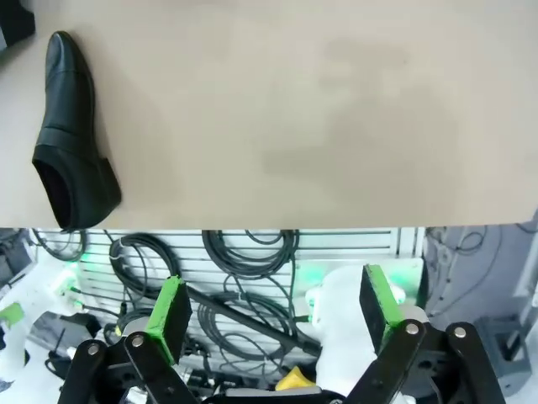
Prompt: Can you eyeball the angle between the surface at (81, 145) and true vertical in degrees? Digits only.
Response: 4

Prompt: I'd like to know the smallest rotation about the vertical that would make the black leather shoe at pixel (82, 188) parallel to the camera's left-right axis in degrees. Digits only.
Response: 80

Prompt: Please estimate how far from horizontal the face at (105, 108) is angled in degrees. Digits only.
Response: 0

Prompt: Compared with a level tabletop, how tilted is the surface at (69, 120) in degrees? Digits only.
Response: 62

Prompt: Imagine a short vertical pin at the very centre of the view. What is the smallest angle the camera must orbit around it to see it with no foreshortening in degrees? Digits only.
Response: 62

